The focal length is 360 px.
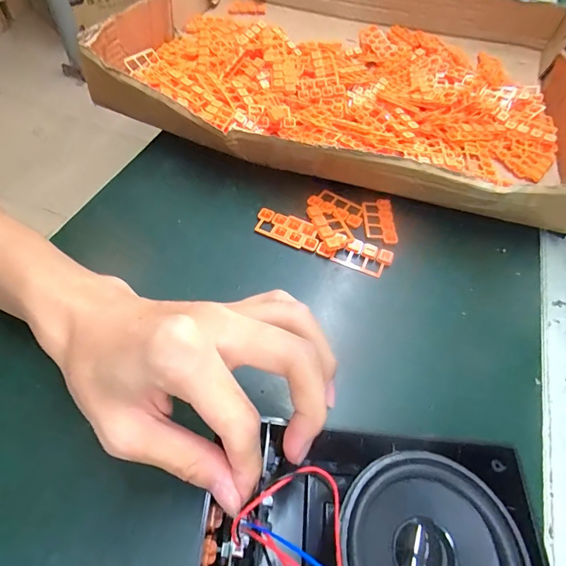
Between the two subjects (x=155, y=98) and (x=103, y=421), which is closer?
(x=103, y=421)

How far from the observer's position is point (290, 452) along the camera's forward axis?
0.147 m

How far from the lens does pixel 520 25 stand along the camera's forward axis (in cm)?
52.1

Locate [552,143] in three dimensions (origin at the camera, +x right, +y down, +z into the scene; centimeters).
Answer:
(29.7, -15.2, 40.2)

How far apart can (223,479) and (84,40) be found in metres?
0.382

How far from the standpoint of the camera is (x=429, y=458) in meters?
0.161

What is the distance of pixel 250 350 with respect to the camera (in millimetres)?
147

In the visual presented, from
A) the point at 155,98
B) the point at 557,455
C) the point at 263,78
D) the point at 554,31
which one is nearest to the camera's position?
the point at 557,455

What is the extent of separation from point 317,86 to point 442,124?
151 millimetres

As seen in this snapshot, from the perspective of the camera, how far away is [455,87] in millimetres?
457

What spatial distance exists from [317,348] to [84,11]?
227.9 cm

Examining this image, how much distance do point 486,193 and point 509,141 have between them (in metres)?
0.157

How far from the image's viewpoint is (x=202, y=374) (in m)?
0.136

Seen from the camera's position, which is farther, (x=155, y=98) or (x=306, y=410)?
(x=155, y=98)

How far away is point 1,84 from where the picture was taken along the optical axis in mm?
1782

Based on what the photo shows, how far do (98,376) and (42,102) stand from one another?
2.197 metres

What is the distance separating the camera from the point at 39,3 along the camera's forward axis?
1.714m

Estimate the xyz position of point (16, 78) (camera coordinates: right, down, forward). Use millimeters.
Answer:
(-1256, -961, 1738)

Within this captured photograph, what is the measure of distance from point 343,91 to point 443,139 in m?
0.127

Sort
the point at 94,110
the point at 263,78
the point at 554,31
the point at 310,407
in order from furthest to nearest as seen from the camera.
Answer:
the point at 94,110 → the point at 554,31 → the point at 263,78 → the point at 310,407

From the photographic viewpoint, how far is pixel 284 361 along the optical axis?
0.475ft

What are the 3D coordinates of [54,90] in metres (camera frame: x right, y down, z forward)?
(-1.094, -0.916, 1.764)

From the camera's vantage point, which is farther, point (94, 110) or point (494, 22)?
point (94, 110)
